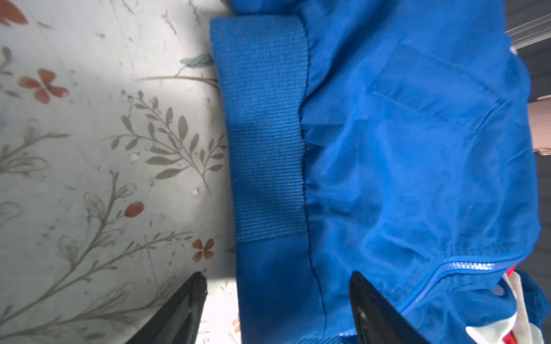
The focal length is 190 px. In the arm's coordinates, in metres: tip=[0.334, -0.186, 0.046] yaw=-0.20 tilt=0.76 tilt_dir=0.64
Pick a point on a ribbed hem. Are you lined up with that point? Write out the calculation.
Ribbed hem: pixel (265, 134)
Spot straight below the gripper: (275, 280)
Error right in the image: about -0.006 m
Error up in the image: about 0.067 m
Image right, in the arm's axes = (cos(yaw), sin(yaw)) = (cos(-0.20), sin(-0.20)) = (0.980, -0.199)
Image up, in the arm's axes = (-sin(yaw), cos(yaw)) = (0.199, 0.980)
Move = error right * image right + error up * image up = -0.006 * (0.980, -0.199) + 0.067 * (0.199, 0.980) = (0.007, 0.067) m
Goal = tip + move = (0.334, -0.186) + (0.007, 0.067) = (0.341, -0.119) m
Distance to move = sqrt(0.007^2 + 0.067^2) = 0.067 m
Lined up (within 0.02 m)? 0.067 >= 0.02, so no
